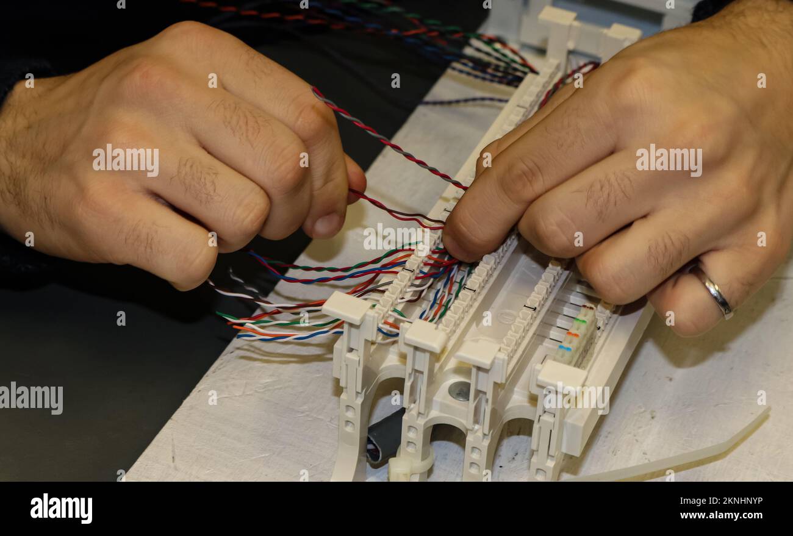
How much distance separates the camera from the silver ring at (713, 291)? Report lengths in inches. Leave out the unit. 19.9
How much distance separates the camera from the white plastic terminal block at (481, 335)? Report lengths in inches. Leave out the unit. 20.2
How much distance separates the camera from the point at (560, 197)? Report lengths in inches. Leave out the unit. 19.5
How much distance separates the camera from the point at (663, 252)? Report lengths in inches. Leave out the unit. 19.3
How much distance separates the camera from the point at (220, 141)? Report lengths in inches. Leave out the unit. 20.1
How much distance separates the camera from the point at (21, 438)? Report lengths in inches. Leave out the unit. 20.8
